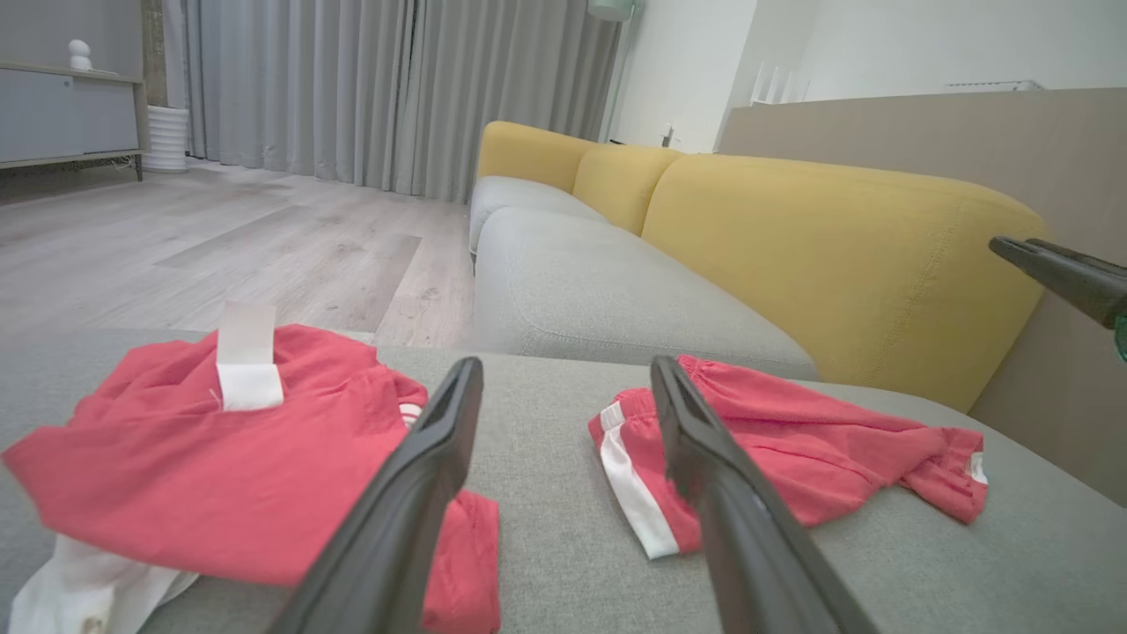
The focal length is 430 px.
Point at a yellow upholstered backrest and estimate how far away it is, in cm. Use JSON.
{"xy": [843, 247], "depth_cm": 79.1}
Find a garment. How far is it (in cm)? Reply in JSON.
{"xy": [831, 450], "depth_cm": 30.7}
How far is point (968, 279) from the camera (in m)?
0.656
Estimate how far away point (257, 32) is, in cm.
271.3
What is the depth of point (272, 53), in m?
2.781
